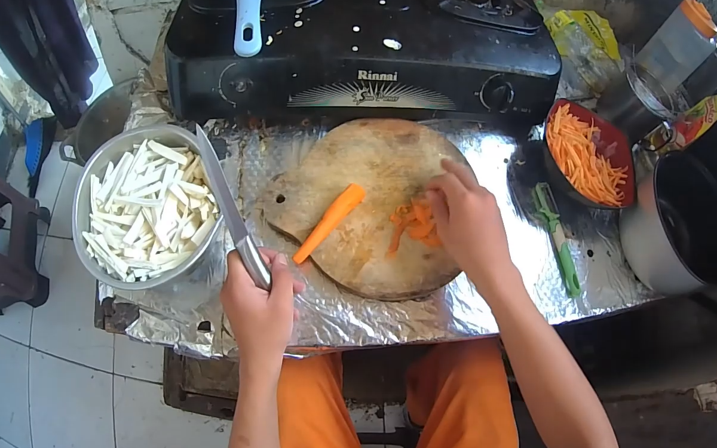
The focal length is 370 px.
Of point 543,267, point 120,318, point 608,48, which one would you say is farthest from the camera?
point 608,48

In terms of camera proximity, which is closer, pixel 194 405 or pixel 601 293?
pixel 601 293

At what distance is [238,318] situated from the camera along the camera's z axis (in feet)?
1.098

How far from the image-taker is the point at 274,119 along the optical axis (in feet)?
1.622

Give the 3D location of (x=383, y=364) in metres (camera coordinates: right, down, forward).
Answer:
(0.061, 0.385, 0.954)

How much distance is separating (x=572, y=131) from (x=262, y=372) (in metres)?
0.537

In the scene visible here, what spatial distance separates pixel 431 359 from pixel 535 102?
0.457 m

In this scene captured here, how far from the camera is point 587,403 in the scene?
26.5 centimetres

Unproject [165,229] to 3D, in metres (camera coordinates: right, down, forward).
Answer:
(-0.211, 0.009, 0.361)

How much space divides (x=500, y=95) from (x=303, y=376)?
449 millimetres

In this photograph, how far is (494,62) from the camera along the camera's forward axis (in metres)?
0.441

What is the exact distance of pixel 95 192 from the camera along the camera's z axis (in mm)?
361

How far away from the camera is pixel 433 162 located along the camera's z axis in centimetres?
47.3

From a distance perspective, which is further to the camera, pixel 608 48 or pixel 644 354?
pixel 644 354

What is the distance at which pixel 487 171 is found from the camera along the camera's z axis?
1.632 ft

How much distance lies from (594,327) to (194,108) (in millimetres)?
1271

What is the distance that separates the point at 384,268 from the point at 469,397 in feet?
0.751

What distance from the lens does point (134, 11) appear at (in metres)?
0.711

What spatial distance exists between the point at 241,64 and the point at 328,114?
147 millimetres

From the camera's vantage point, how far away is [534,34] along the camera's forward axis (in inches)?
18.74

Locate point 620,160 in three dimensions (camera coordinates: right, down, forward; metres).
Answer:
(0.424, -0.100, 0.480)

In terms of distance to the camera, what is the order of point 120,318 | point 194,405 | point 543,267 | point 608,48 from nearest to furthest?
point 120,318, point 543,267, point 608,48, point 194,405

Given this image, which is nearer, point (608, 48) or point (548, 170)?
point (548, 170)
